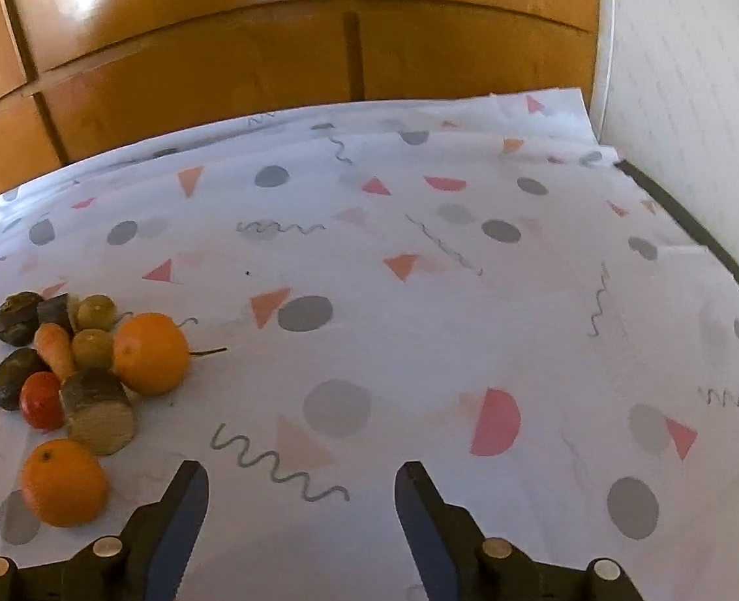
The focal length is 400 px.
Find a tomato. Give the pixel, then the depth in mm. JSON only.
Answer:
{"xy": [40, 400], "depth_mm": 146}

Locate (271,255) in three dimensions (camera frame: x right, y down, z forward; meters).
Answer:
(-0.065, -0.031, 0.264)

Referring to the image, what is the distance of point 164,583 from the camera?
61 millimetres

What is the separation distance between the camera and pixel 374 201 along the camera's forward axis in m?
0.312

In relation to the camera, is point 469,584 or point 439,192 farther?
point 439,192

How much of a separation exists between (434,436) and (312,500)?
0.058 m

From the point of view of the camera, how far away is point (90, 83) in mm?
347

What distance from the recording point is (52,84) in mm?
325

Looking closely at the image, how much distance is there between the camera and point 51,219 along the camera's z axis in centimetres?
28.9

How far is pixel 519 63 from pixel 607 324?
43.0 cm

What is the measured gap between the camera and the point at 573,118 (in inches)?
17.10

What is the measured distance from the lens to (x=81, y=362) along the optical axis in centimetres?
17.2

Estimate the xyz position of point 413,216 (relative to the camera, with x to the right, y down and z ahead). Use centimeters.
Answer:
(3.4, -6.4, 29.8)

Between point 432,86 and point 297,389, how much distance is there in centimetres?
44.9

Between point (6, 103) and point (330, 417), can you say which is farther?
point (6, 103)

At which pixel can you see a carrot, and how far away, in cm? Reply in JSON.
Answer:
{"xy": [55, 350], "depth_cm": 16.4}

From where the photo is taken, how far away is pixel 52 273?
260 mm

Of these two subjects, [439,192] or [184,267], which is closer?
[184,267]

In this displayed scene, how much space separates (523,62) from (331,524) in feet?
1.926
